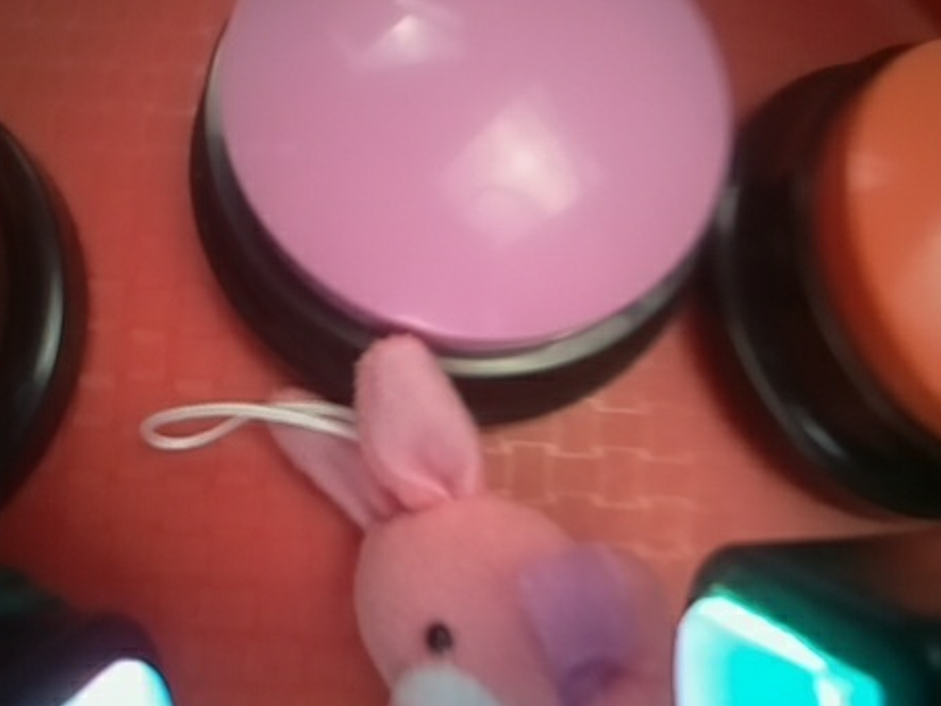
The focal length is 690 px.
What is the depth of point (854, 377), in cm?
9.8
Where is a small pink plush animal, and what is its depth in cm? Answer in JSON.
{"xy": [519, 642], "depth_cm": 8.3}
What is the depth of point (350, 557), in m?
0.114
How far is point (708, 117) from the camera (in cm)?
9.2
